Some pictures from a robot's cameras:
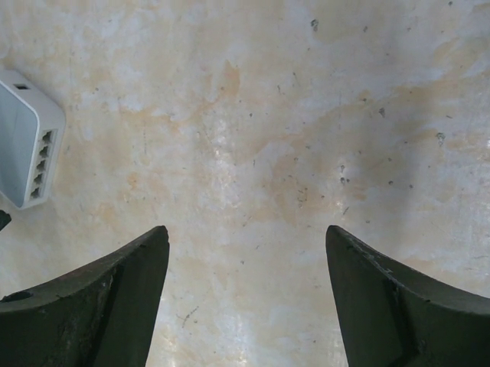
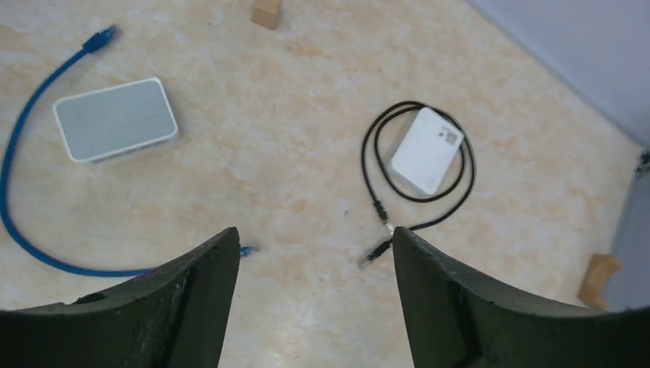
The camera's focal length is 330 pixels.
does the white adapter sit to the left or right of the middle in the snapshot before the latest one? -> left
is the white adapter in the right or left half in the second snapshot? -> right
